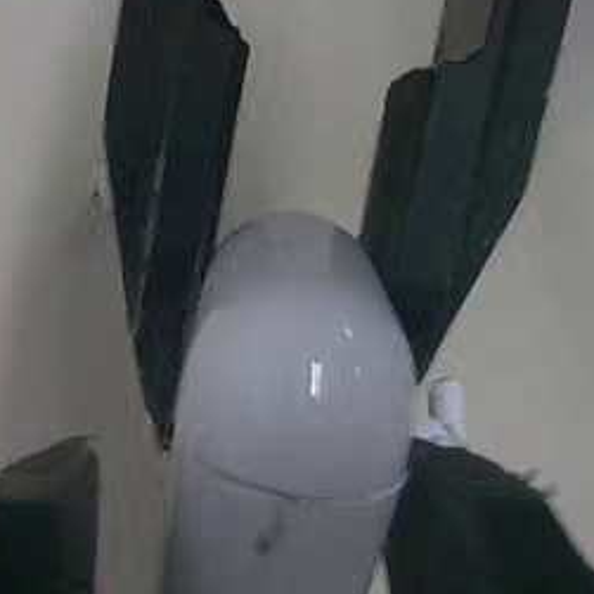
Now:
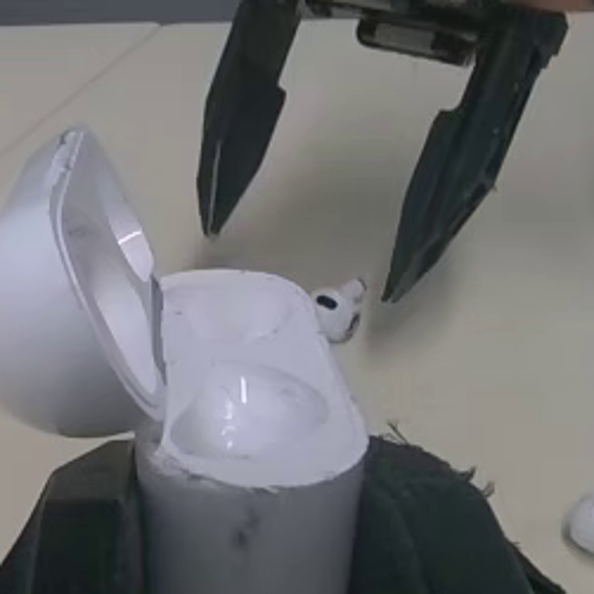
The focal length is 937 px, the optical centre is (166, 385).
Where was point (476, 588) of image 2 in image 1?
on the gripper
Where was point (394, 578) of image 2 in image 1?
on the gripper
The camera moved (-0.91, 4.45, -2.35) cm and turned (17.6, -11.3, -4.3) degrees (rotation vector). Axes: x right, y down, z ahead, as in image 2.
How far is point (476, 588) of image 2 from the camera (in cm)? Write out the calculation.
Same point in image 1: it moves with the camera, so can't triangulate
Estimated depth ≈ 6.7 cm
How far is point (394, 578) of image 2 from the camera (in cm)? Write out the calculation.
Same point in image 1: it moves with the camera, so can't triangulate
Estimated depth ≈ 7.2 cm
